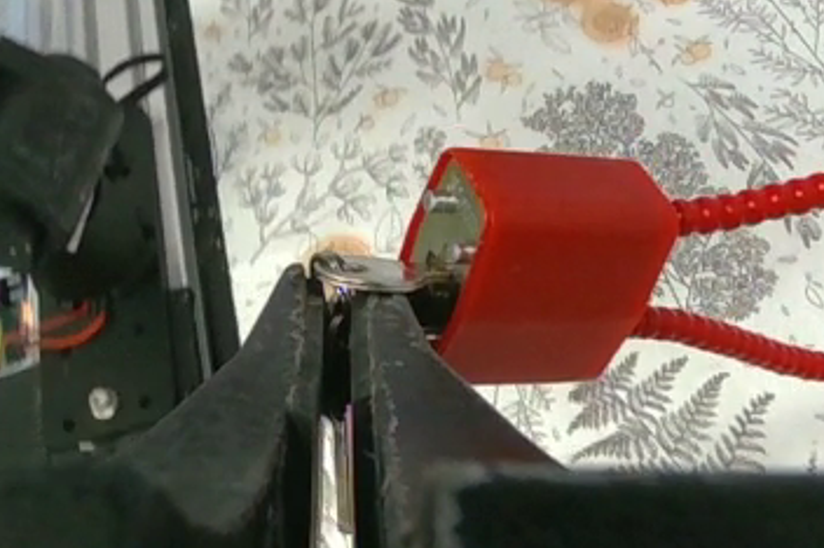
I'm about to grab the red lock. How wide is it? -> About 3.6 centimetres, judging by the image.
